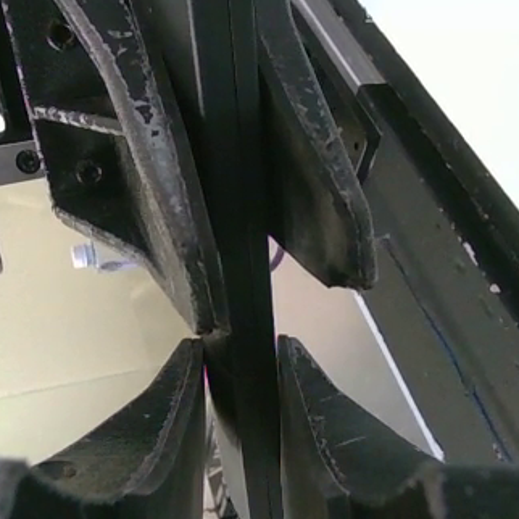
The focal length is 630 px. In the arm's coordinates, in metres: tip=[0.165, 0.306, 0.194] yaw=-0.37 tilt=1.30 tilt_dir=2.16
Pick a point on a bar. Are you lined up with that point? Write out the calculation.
Bar: at (237, 184)
Spot straight below the gripper: right of the picture
Error right in the picture ≈ 0.039 m (measured parallel to the ground, though from here the point appears left of the landing spot)
Error up in the picture ≈ 0.044 m
Picture right, in the arm's axes = (cos(yaw), sin(yaw)) = (cos(-0.37), sin(-0.37)) = (0.932, -0.362)
Picture up, in the arm's axes = (-sin(yaw), cos(yaw)) = (0.362, 0.932)
Move = error right × picture right + error up × picture up = 0.039 × (0.932, -0.362) + 0.044 × (0.362, 0.932) = (0.052, 0.027) m
New position = tip + move = (0.165, 0.306) + (0.052, 0.027) = (0.217, 0.333) m
Length of the move = √(0.052² + 0.027²) = 0.059 m
Lined up (within 0.02 m)? 0.059 ≥ 0.02, so no
